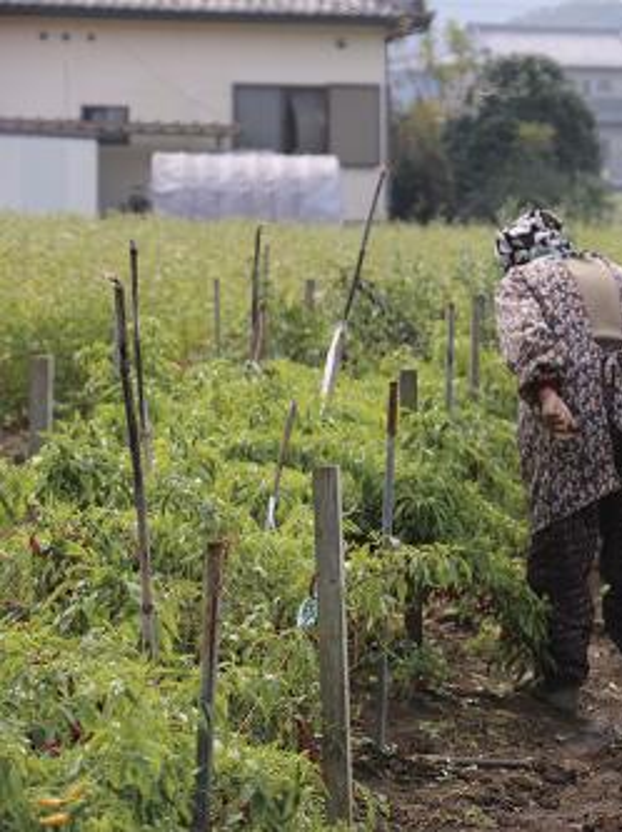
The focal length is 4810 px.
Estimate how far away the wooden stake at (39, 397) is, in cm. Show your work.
Endpoints: (41, 354), (37, 449)
Real span ≈ 28.0 cm
Apparent span = √((41 - 37)² + (449 - 354)²) = 95 px
Distance = focal length · real span / apparent span = 4810 · 28.0 / 95 = 1417.7 cm
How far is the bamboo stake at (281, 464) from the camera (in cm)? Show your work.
Endpoints: (293, 400), (269, 529)
Real span ≈ 33.7 cm
Apparent span = √((293 - 269)² + (529 - 400)²) = 131 px
Distance = focal length · real span / apparent span = 4810 · 33.7 / 131 = 1237.4 cm
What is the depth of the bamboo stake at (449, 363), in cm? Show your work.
Endpoints: (450, 302), (449, 411)
Real span ≈ 38.6 cm
Apparent span = √((450 - 449)² + (411 - 302)²) = 109 px
Distance = focal length · real span / apparent span = 4810 · 38.6 / 109 = 1703.4 cm
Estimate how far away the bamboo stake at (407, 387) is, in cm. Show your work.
Endpoints: (407, 368), (407, 411)
Real span ≈ 14.8 cm
Apparent span = 411 - 368 = 43 px
Distance = focal length · real span / apparent span = 4810 · 14.8 / 43 = 1655.5 cm
